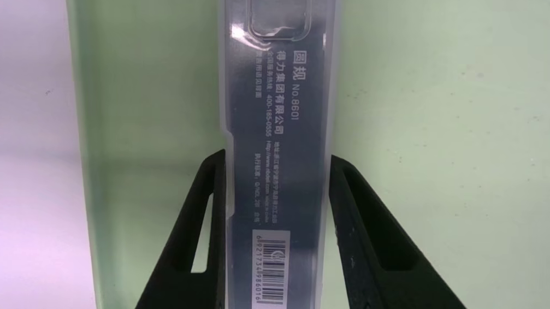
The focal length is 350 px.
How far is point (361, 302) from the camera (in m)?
0.10
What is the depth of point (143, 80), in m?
0.13
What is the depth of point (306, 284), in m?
0.15
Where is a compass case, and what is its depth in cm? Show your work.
Pixel: (278, 140)
Edges: (227, 152), (328, 155)
Span in the image = √((328 − 227)² + (155 − 152)²) = 101 px
Actual span ≈ 3.8 cm
Distance from the camera = focal length × actual span ÷ span in the image = 350 × 3.8 ÷ 101 = 13.2 cm
